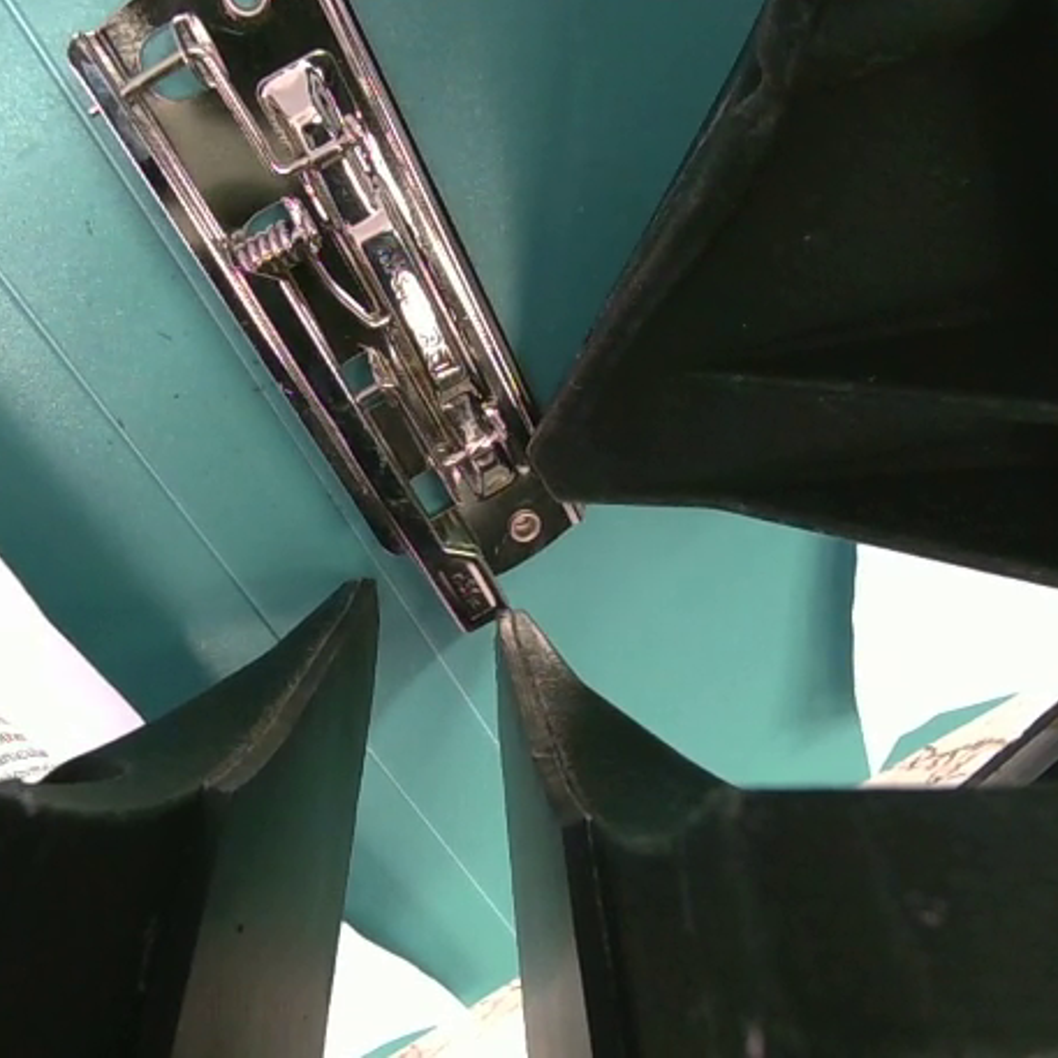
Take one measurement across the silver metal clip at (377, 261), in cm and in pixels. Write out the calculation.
Actual size ≈ 3.2 cm
Edge pixels: (254, 342), (444, 218)
Apparent size = √((444 - 254)² + (342 - 218)²) = 227 px
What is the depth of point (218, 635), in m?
0.150
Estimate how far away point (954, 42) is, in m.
0.071
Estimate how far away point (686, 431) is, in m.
0.122
